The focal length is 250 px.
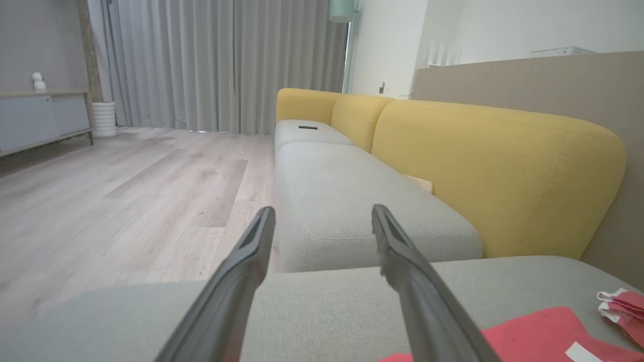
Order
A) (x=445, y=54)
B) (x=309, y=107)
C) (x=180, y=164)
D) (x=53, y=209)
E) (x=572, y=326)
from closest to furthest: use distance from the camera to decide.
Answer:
1. (x=572, y=326)
2. (x=53, y=209)
3. (x=445, y=54)
4. (x=180, y=164)
5. (x=309, y=107)

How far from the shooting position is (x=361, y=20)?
285.7 centimetres

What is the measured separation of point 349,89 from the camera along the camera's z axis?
127.76 inches

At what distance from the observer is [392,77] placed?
2.059 m

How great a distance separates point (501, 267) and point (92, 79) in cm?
355.9

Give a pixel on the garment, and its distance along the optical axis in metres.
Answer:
(528, 332), 0.319 metres

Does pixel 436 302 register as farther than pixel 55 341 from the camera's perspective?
No

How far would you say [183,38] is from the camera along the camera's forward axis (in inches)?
118.12

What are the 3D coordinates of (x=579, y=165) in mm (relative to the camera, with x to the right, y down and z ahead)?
(644, -66, 585)

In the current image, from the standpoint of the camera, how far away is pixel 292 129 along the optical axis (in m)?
1.956

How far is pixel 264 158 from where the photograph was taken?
2.420 m

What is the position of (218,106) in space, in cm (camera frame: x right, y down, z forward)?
(-143.7, -119.0, 338.7)

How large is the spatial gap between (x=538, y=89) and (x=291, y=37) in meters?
3.107

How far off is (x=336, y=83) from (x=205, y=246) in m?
3.169

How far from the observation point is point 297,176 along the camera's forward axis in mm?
965

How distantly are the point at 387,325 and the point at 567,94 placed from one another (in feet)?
3.382

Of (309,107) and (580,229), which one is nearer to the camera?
(580,229)

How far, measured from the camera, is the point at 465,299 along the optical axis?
1.263ft
